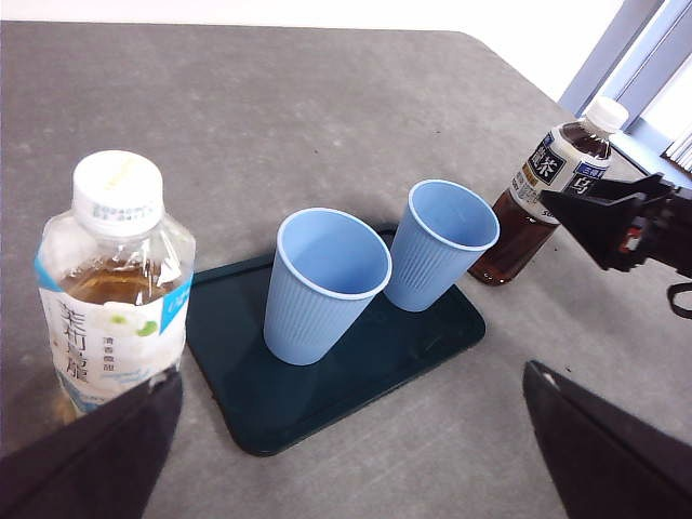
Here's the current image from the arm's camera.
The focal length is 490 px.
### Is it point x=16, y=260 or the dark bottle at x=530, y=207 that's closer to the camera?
point x=16, y=260

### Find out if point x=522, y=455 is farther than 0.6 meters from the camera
no

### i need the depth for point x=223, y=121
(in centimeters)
58 centimeters

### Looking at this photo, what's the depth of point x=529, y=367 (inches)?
5 inches

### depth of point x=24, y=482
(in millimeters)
74 millimeters

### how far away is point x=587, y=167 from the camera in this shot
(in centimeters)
43 centimeters

